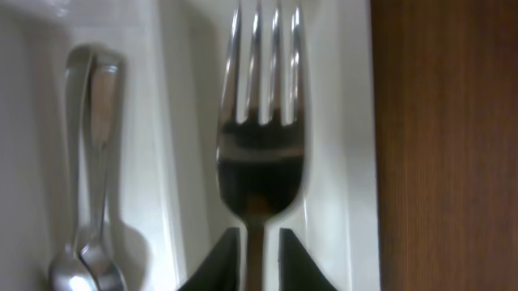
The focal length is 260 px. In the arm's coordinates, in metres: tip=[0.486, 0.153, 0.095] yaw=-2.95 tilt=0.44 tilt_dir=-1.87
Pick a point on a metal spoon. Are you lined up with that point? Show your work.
Metal spoon: at (70, 277)
Spot straight below the gripper: (227, 185)
Error right in the picture ≈ -0.104 m
Error up in the picture ≈ -0.057 m
Picture right, in the arm's axes = (cos(yaw), sin(yaw)) = (cos(-2.95), sin(-2.95)) = (-0.982, -0.190)
Picture up, in the arm's axes = (-sin(yaw), cos(yaw)) = (0.190, -0.982)
Move = error right × picture right + error up × picture up = -0.104 × (-0.982, -0.190) + (-0.057) × (0.190, -0.982) = (0.091, 0.076) m
New position = tip + move = (0.486, 0.153) + (0.091, 0.076) = (0.577, 0.229) m
Distance to move = √(0.091² + 0.076²) = 0.119 m
Lined up (within 0.02 m)? 0.119 ≥ 0.02, so no
